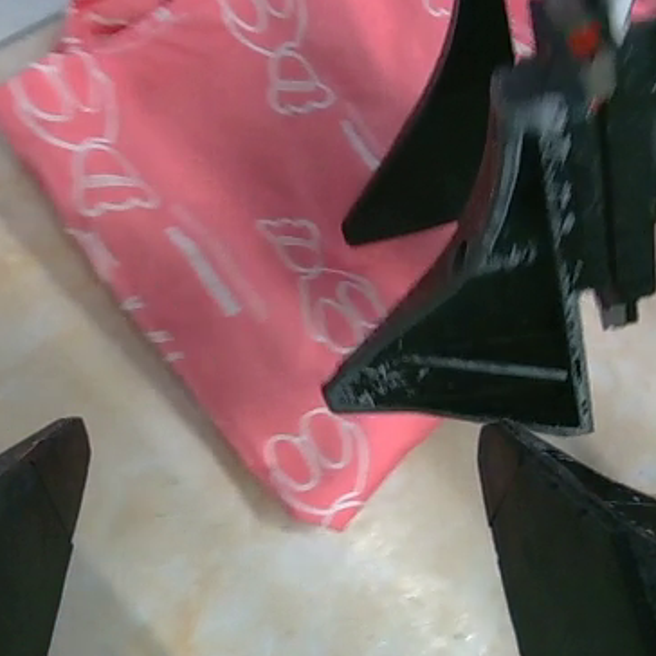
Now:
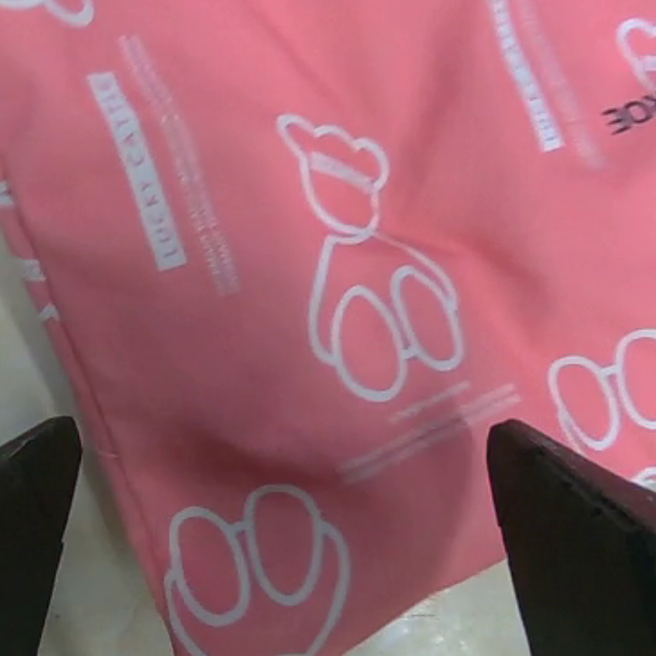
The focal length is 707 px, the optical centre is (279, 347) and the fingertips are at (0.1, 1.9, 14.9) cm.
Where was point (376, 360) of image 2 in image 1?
[343, 332]
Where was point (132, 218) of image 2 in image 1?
[207, 295]
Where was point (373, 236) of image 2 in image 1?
[322, 270]
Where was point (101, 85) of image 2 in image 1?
[174, 233]
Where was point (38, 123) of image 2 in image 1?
[149, 260]
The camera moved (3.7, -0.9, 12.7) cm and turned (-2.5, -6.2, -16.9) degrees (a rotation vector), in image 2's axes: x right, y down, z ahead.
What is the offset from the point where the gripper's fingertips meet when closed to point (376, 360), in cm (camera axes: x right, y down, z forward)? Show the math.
Match in image 1: (343, 332)
Lens distortion: small
Without the rotation = (343, 332) rotated by (2.5, 6.2, 16.9) degrees = (426, 332)
Disparity in x = 426 − 376 = 50 px
Pixels from centre = 426 − 279 = 147 px
Depth = (focal length × move right − pixels from centre × move ahead) / disparity = (707 × 3.7 − 147 × 12.7) / 50 = (2615.9 − 1866.9) / 50 = 749 / 50 = 15.0 cm
Right of the camera = (x − centre x) × depth / focal length = (376 − 279) × 15.0 / 707 = 2.1 cm
Down from the camera = (y − centre y) × depth / focal length = (360 − 347) × 15.0 / 707 = 0.3 cm
Offset = (right, down, depth) − fingertips = (2.1, 0.3, 15.0) − (0.1, 1.9, 14.9) = (2.0, -1.6, 0.1) cm
Is that point where the fingertips would close? maybe
